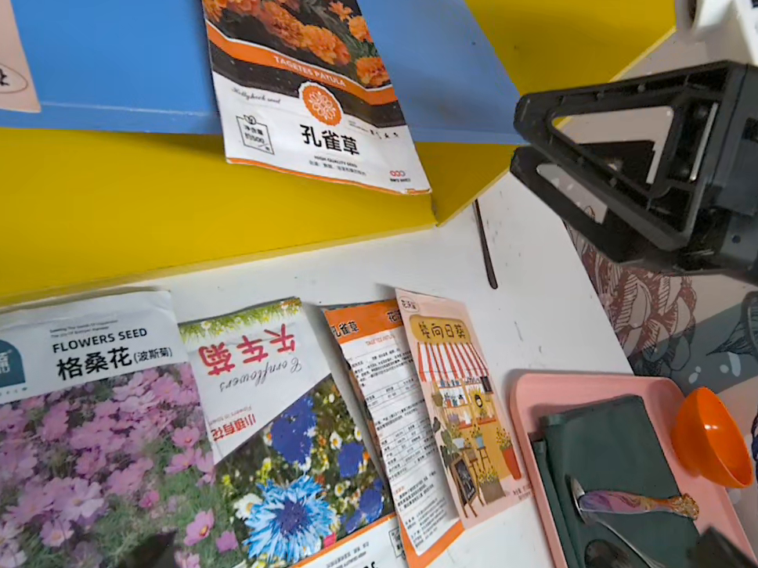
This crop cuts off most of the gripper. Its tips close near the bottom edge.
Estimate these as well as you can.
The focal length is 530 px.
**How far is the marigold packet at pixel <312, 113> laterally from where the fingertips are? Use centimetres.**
Approximately 5.9cm to the left.

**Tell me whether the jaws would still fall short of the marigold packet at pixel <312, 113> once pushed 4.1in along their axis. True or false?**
True

